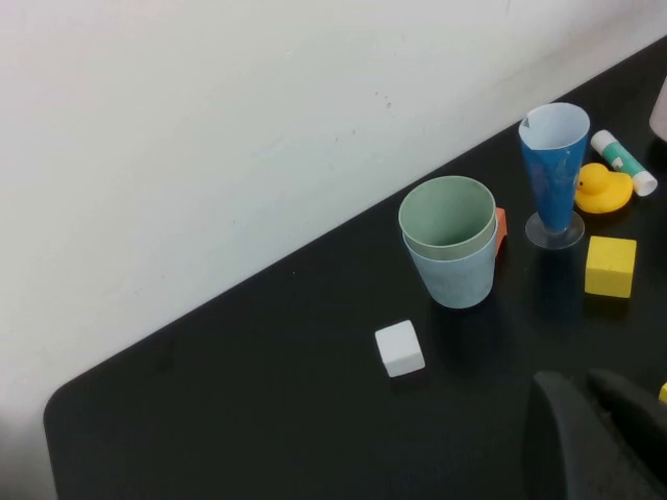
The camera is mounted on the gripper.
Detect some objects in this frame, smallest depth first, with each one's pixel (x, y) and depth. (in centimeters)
- yellow cube: [610, 266], 53.1 cm
- light blue cup: [461, 283], 54.7 cm
- white cube: [398, 345], 54.9 cm
- green plastic cup: [445, 218], 57.5 cm
- orange block: [500, 214], 60.3 cm
- yellow rubber duck: [599, 190], 60.7 cm
- glue stick: [603, 143], 65.5 cm

